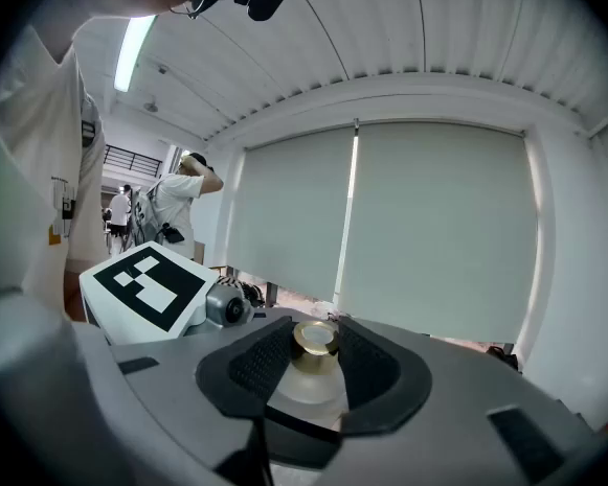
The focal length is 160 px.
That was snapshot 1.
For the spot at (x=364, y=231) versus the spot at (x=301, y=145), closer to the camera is the spot at (x=364, y=231).
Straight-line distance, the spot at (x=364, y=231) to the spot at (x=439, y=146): 1.08 metres.
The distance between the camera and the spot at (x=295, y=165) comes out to 1.84 metres.
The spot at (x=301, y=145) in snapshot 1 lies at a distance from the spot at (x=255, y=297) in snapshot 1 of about 1.91 metres.
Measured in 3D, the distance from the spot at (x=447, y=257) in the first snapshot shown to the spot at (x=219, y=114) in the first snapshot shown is 3.43 metres.
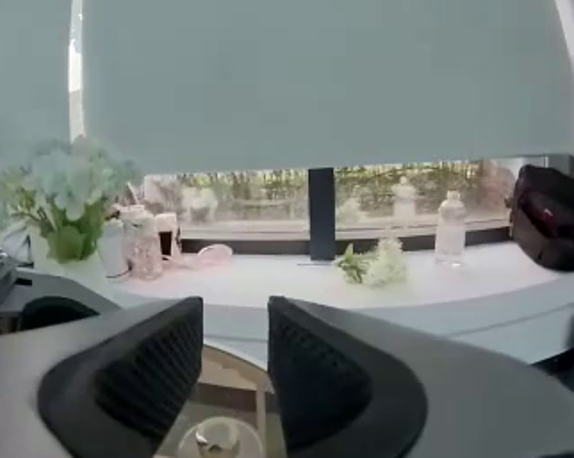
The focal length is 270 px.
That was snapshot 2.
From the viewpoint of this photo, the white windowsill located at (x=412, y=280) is 0.74 metres away.
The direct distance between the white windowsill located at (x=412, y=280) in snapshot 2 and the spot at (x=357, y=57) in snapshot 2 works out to 0.63 metres.
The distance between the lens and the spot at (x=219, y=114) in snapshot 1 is 1.92 metres.
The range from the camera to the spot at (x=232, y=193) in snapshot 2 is 1.06 metres.
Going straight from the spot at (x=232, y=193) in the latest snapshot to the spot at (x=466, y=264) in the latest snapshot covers 0.85 metres.
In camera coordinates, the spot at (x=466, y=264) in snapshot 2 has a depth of 0.79 metres.
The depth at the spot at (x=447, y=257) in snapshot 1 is 0.99 metres.
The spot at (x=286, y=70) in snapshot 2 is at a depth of 0.69 metres.
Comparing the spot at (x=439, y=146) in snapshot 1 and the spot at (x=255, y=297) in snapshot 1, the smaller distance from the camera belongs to the spot at (x=439, y=146) in snapshot 1.
